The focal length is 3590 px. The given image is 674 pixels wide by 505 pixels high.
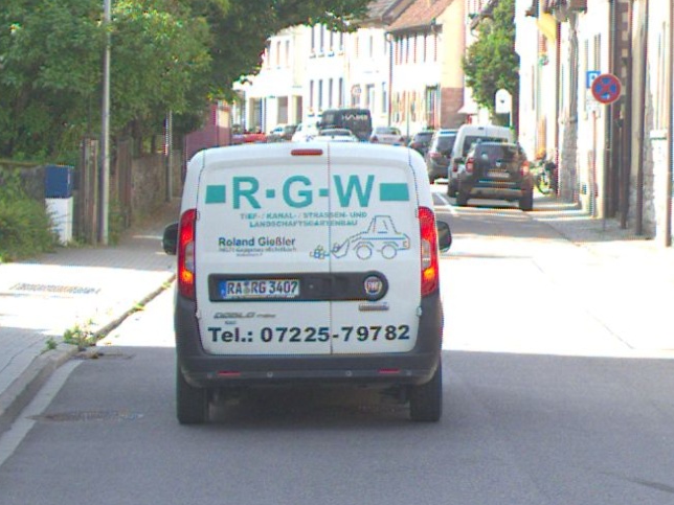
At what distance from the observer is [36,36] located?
5497 cm

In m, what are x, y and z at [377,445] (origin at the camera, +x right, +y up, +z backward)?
(0.25, -1.18, -22.09)

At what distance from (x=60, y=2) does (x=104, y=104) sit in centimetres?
192

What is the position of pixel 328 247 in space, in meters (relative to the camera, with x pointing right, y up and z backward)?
(-0.05, 0.04, -22.64)

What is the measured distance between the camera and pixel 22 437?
22.0 metres

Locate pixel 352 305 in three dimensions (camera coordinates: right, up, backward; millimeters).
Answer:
(94, -336, -22594)

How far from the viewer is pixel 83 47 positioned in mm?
54173

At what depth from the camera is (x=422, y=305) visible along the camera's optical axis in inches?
891

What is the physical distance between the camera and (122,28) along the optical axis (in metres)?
54.1

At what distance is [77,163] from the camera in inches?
2140

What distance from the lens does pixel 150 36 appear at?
5521 centimetres

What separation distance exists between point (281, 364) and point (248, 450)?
88 centimetres

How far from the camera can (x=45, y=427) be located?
2363 cm

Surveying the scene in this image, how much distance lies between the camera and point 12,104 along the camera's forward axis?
181ft

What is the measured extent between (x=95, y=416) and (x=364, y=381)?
2597 millimetres
